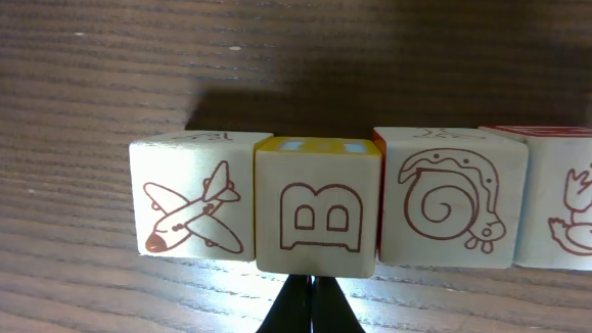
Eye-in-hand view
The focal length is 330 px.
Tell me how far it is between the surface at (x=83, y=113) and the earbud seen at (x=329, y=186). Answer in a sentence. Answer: There isn't an earbud in this view.
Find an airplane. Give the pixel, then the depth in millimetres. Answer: (x=193, y=197), 79 millimeters
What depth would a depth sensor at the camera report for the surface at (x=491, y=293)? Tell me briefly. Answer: 106 millimeters from the camera.
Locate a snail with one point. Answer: (x=451, y=197)
